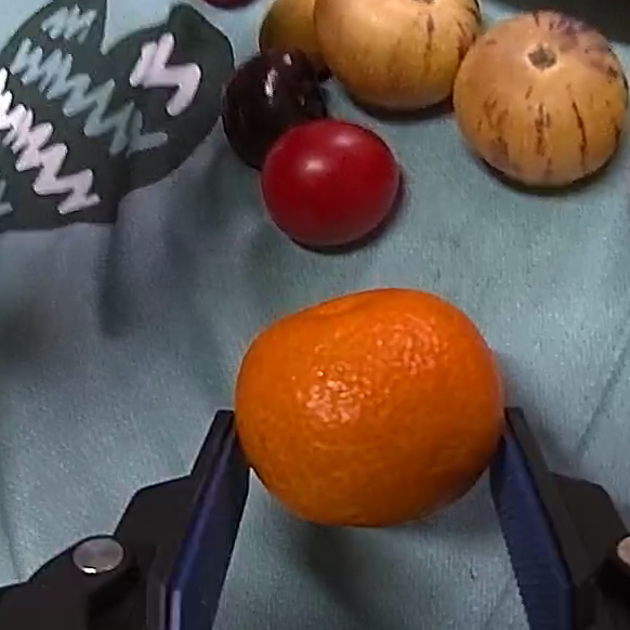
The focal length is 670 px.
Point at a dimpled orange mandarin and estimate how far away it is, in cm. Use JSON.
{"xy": [369, 405], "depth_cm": 9.7}
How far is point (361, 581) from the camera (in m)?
0.133
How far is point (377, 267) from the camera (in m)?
0.163
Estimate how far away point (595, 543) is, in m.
0.079
